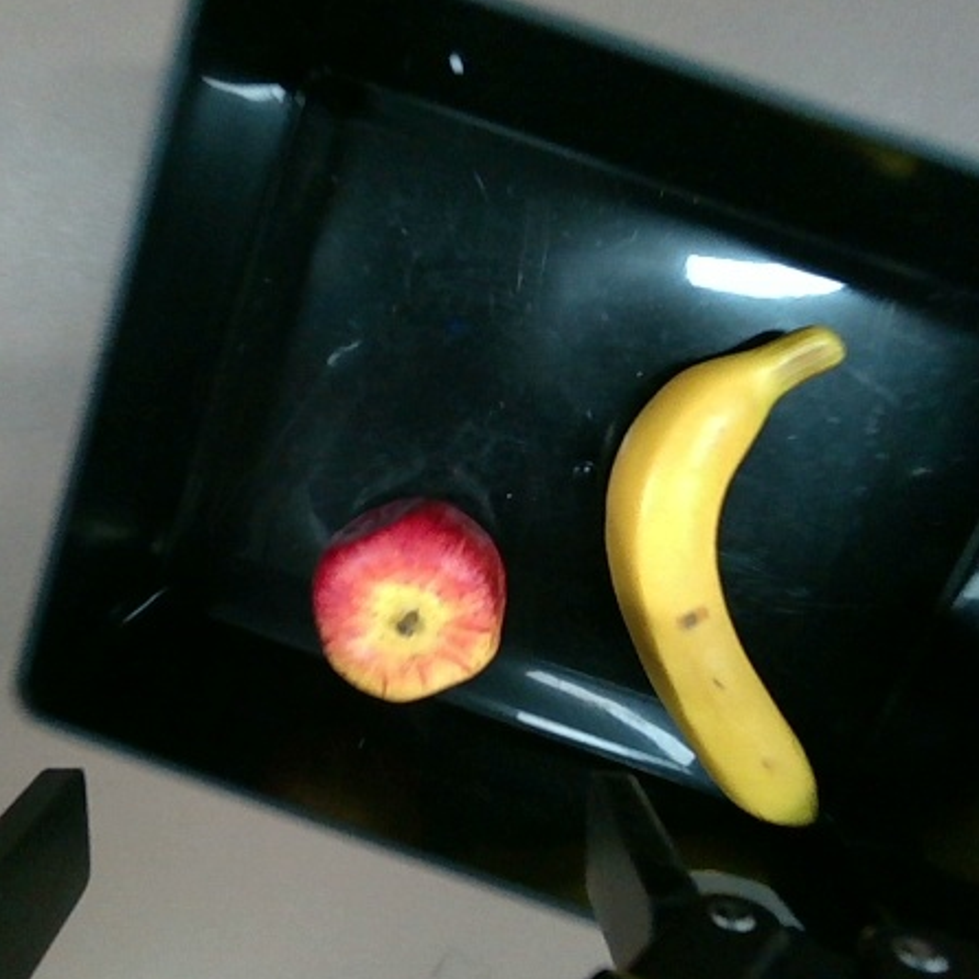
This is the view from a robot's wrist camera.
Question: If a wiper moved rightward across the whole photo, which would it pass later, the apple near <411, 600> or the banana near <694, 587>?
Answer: the banana

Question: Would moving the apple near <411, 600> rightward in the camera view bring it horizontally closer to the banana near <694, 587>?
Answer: yes

